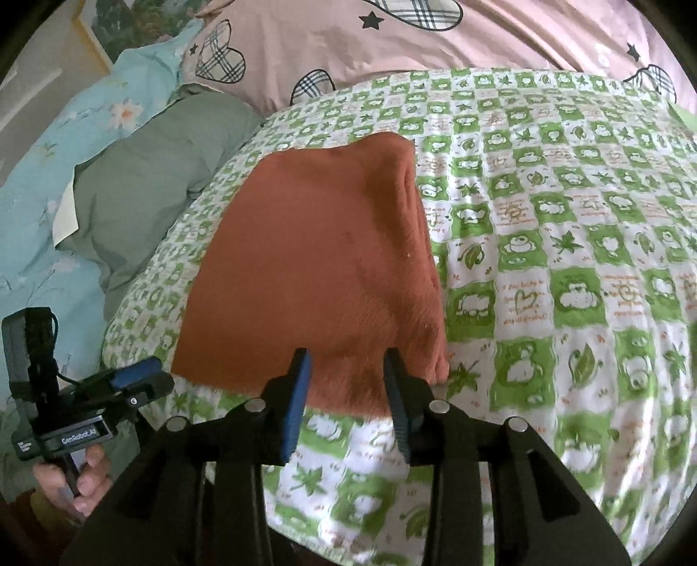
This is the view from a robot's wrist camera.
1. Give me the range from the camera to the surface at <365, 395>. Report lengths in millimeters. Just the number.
140
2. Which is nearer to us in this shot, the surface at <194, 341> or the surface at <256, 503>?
surface at <256, 503>
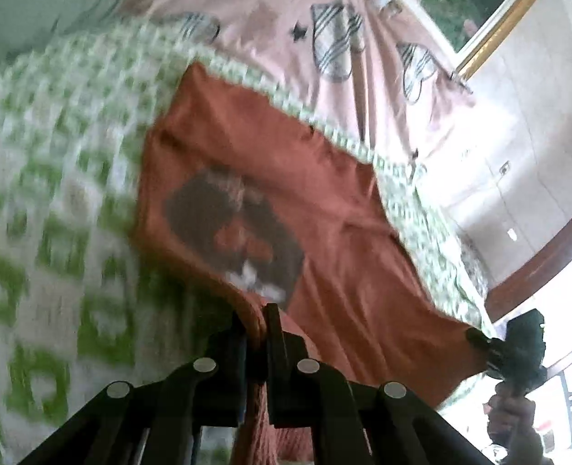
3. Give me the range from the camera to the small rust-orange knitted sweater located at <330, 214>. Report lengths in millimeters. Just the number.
445
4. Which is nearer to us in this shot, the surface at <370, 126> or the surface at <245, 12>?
surface at <245, 12>
